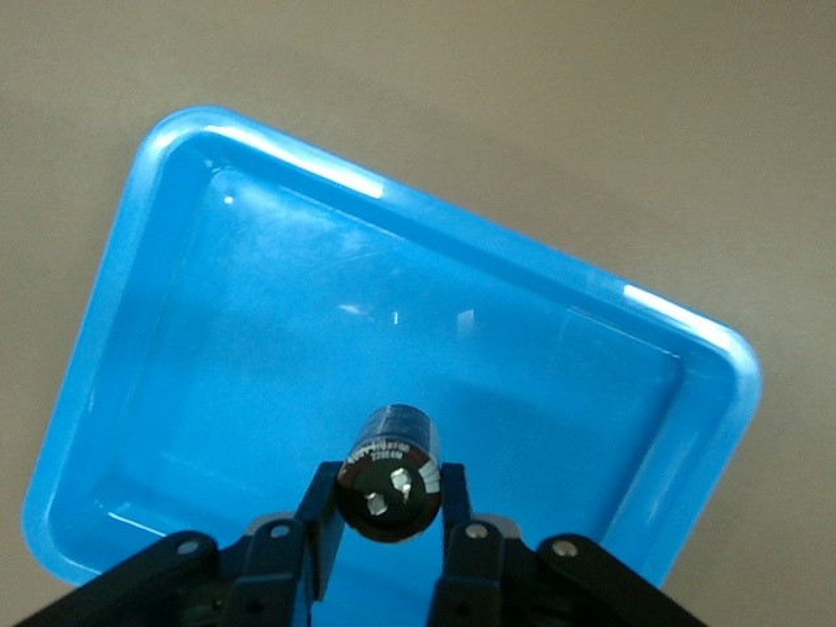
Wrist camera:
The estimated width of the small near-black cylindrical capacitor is 28 millimeters.
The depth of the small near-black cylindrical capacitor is 141 millimeters.
